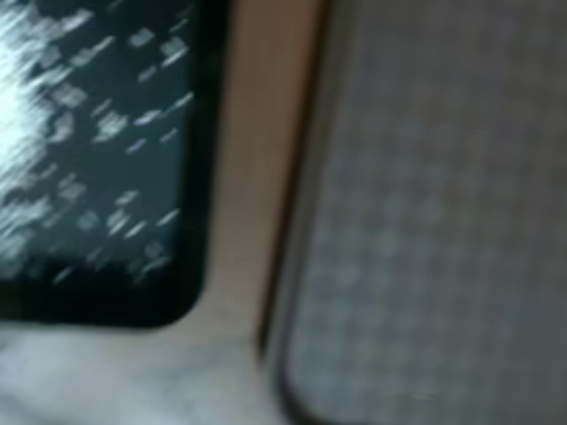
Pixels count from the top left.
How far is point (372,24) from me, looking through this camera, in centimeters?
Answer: 31.3cm.
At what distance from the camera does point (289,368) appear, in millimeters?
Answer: 326mm.
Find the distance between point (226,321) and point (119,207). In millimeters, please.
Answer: 73mm.
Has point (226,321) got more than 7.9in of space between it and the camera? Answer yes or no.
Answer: Yes.
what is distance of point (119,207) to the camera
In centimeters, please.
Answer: 29.6cm.
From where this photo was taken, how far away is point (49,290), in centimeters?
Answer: 29.1cm.
